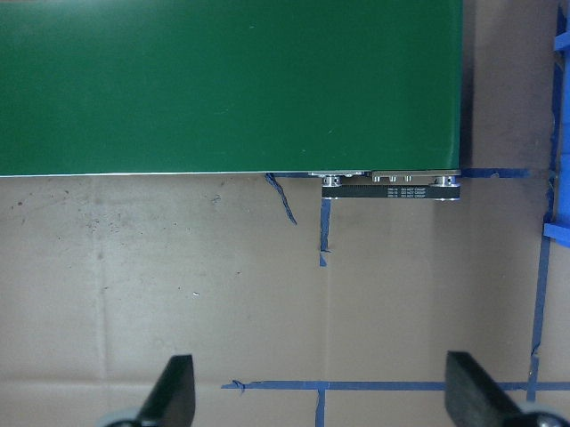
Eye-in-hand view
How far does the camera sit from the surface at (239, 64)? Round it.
Approximately 36 cm.
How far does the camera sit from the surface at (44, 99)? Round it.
Approximately 36 cm.
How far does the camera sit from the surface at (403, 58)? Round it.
Approximately 36 cm.
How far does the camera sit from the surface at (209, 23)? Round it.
Approximately 35 cm.
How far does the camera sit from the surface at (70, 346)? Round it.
Approximately 46 cm.
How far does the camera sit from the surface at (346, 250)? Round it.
Approximately 45 cm.
